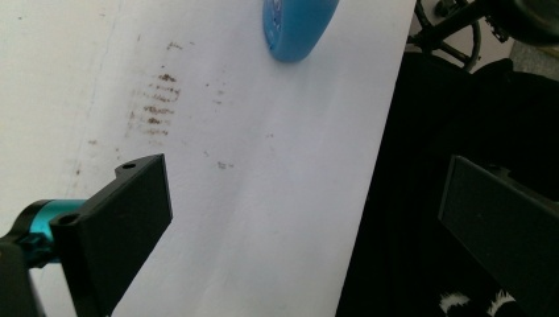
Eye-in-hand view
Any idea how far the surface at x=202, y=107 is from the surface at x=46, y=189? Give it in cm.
Estimated: 16.7 cm.
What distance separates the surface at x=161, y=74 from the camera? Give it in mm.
It's about 287 mm away.
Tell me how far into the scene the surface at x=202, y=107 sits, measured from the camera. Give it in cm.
Its depth is about 29.3 cm.
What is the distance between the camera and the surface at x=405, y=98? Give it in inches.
16.4 in from the camera.
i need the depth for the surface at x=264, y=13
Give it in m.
That's 0.292 m.
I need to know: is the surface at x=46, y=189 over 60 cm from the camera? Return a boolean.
false
